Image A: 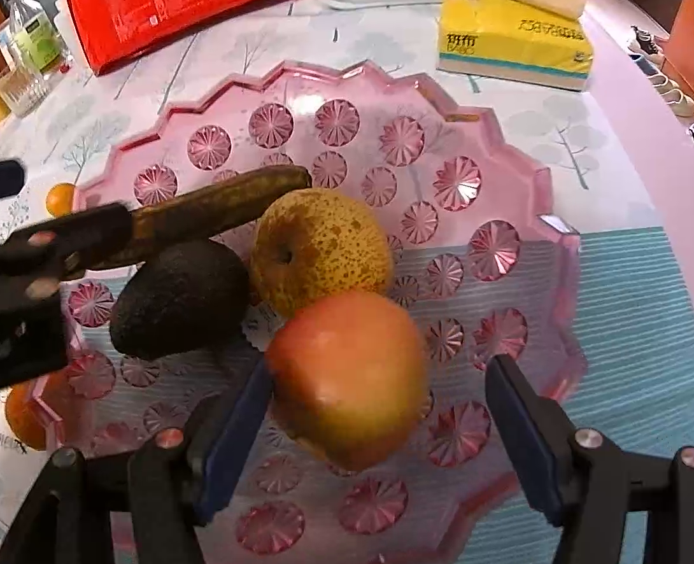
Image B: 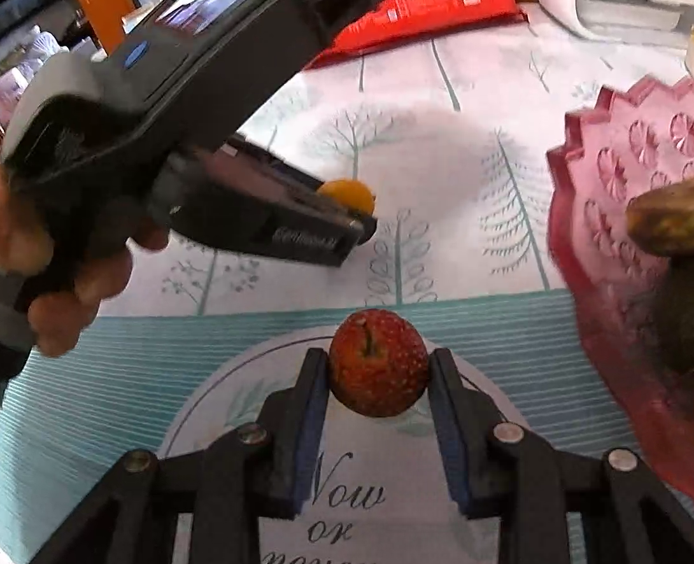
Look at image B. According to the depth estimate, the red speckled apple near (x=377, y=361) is 106 mm from the camera.
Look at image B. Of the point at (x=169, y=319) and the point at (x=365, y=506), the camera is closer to the point at (x=365, y=506).
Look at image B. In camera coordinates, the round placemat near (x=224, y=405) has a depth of 198 mm.
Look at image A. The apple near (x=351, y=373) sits 114 mm from the camera.
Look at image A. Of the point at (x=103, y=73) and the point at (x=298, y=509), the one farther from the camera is the point at (x=103, y=73).
